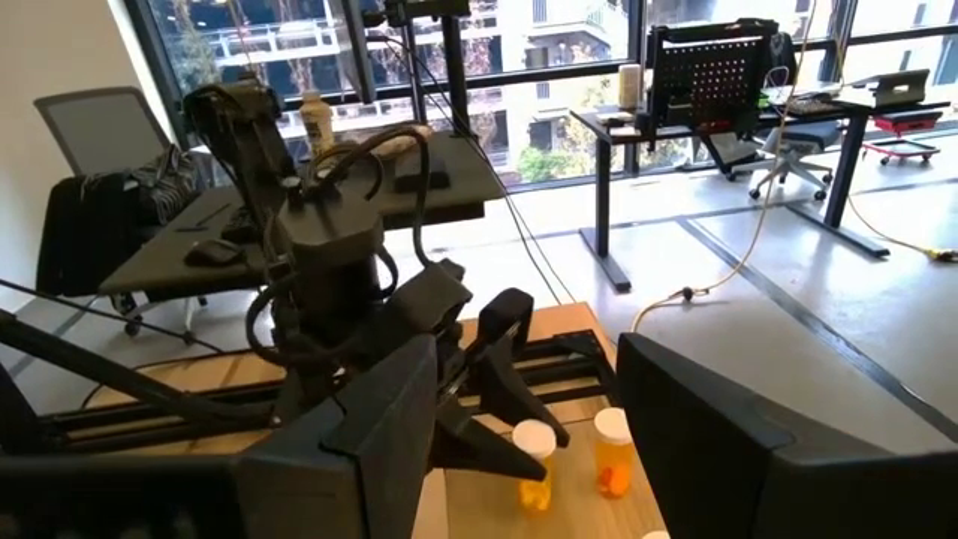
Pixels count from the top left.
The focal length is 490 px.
- Where along the depth axis is the yellow bottle near x=614, y=446, counting from the camera? (in centimeters)
= 31.4
- Determine the lateral and vertical displacement of the end effector required to align it with the yellow bottle near x=614, y=446 in the tool frame. (in centimeters)
= 7.1 to the right and 16.2 down
